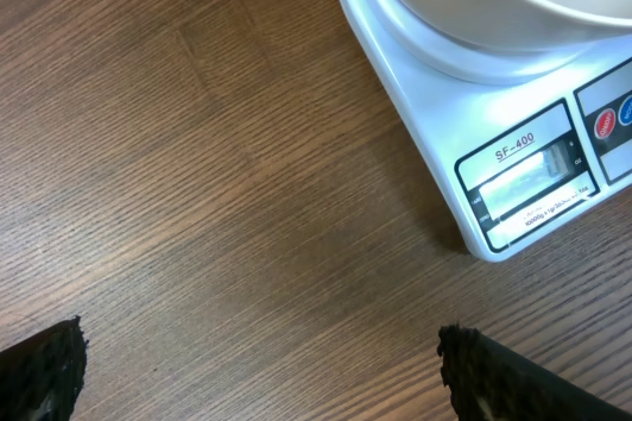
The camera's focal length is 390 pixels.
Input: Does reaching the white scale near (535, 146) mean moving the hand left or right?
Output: Confirmed: right.
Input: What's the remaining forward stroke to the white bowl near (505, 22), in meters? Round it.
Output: Looks like 0.06m.
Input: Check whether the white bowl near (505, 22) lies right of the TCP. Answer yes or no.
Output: Yes
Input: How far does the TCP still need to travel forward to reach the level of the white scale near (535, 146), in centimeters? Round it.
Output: Around 12cm to go.
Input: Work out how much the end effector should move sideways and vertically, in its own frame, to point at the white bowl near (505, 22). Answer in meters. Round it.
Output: It's 0.07m to the right and 0.07m up in the gripper's frame.
